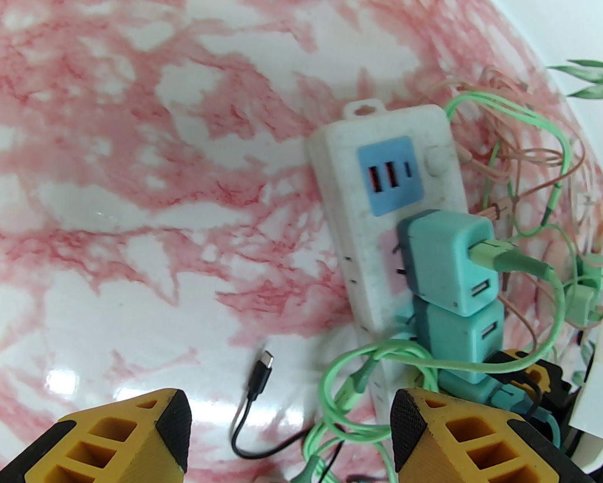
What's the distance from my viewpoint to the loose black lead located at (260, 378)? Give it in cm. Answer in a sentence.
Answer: The range from the camera to the loose black lead located at (260, 378) is 17.0 cm.
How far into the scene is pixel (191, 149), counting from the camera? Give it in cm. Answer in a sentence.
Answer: Pixel (191, 149) sits 14.8 cm from the camera.
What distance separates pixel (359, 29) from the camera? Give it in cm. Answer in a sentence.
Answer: Along the camera's viewing axis, pixel (359, 29) is 18.1 cm out.
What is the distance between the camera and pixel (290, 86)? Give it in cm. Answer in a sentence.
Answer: The picture puts pixel (290, 86) at a depth of 16.6 cm.
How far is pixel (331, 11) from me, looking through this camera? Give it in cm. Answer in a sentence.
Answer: Measured from the camera, pixel (331, 11) is 17.2 cm away.
